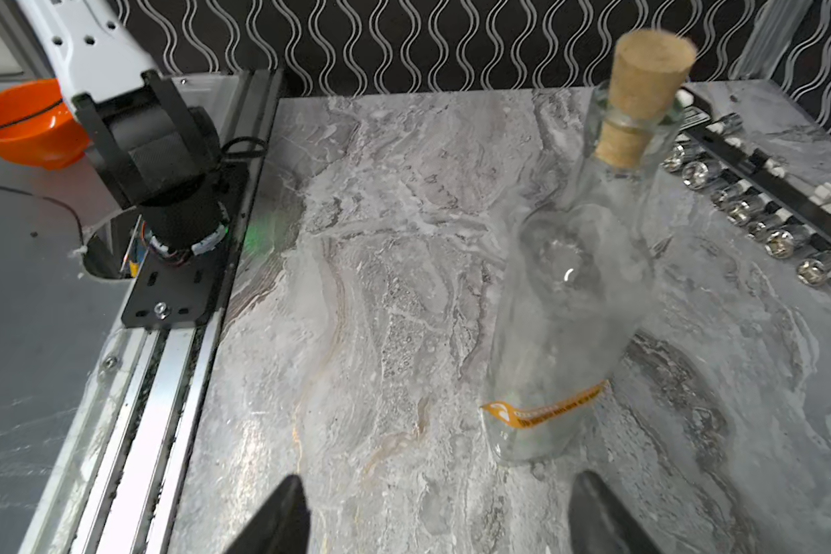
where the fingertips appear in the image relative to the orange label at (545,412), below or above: below
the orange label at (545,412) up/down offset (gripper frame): down: 10 cm
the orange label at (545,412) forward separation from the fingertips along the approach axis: 12 cm
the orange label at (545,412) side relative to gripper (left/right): right
